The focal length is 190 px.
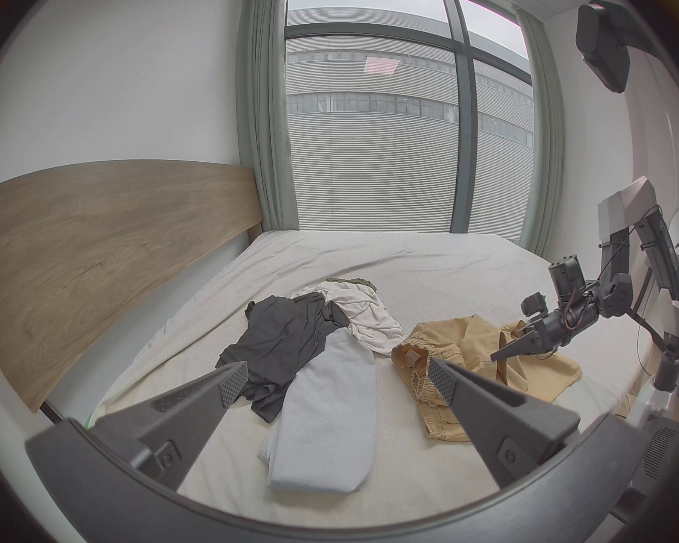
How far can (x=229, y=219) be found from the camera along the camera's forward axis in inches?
35.72

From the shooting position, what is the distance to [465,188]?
1.324 metres

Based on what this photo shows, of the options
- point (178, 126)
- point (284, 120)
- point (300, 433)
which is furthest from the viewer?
point (284, 120)

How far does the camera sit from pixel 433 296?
24.56 inches

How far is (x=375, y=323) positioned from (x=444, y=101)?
1783 millimetres

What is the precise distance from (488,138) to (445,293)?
5.011ft

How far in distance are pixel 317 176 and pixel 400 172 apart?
0.640m

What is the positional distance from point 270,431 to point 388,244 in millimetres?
1026

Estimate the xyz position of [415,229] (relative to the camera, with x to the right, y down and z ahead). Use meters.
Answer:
(0.641, -0.351, 1.562)

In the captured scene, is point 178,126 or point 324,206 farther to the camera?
point 324,206

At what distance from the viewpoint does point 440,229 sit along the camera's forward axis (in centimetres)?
157.7

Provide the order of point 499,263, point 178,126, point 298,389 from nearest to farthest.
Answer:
point 298,389, point 178,126, point 499,263

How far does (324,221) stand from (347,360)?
1261 mm

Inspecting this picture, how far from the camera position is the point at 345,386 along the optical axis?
1.100ft

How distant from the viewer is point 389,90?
1.101m

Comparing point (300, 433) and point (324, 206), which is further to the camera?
point (324, 206)

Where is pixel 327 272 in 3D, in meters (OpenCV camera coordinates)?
(-0.049, 0.005, 0.772)

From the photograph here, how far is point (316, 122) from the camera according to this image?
3.946ft

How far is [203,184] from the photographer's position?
2.251 ft

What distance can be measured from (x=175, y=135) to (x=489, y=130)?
207.3 cm

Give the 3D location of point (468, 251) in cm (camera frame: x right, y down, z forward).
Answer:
(75.5, -11.4, 101.6)

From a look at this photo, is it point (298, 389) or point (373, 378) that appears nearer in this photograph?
point (298, 389)

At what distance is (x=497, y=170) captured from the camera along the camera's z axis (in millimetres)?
1255
